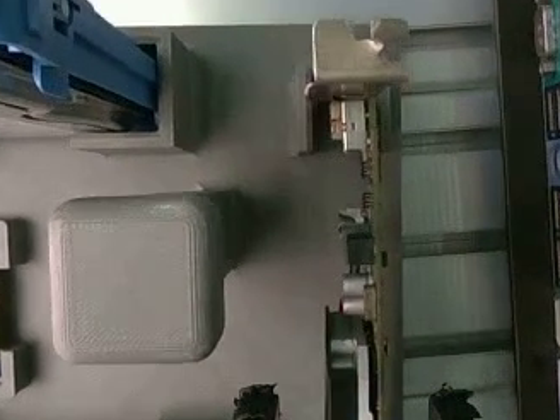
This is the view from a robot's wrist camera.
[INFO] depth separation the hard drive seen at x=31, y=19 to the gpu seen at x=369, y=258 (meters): 0.071
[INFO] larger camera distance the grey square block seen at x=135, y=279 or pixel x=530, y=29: pixel x=530, y=29
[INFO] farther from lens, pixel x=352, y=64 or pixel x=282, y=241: pixel x=282, y=241
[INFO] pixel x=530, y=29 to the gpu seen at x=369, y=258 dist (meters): 0.115
